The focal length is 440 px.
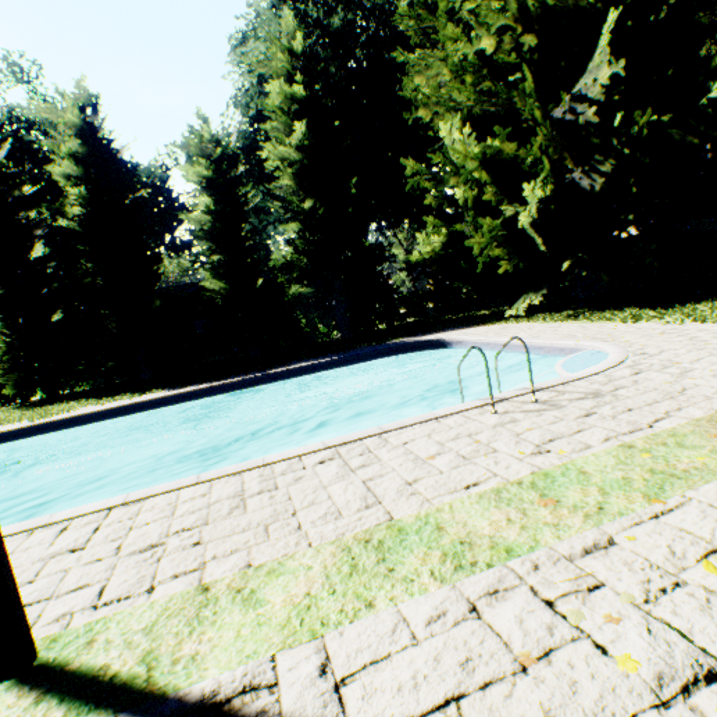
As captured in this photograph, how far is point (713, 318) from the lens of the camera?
9957 mm

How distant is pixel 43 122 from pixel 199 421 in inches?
1478

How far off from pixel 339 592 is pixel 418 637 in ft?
2.28

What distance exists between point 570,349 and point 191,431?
470 inches

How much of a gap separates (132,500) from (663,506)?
543 cm

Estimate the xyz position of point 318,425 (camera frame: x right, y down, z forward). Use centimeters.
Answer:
(-141, 243, 1604)

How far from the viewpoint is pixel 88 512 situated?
208 inches

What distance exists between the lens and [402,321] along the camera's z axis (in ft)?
95.3

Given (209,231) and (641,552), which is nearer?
(641,552)

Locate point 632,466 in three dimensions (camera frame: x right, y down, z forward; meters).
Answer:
(2.44, 0.96, 3.91)

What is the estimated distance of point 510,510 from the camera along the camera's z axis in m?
3.57

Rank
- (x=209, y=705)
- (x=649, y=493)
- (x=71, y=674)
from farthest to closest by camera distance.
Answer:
(x=649, y=493) > (x=71, y=674) > (x=209, y=705)

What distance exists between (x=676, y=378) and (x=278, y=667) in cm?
632

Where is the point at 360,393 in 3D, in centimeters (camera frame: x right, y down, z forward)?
(9, 133, 1663)

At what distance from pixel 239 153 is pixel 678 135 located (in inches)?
1115

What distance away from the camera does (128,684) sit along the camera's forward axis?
253cm

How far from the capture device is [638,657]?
2054 millimetres

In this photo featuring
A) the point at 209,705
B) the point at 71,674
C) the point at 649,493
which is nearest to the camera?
the point at 209,705

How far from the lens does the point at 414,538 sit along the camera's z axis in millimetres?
3440

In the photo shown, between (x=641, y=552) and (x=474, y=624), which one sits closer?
(x=474, y=624)

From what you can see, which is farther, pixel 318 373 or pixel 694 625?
pixel 318 373

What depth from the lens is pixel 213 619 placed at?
9.69 feet

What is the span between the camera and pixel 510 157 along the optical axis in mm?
16892
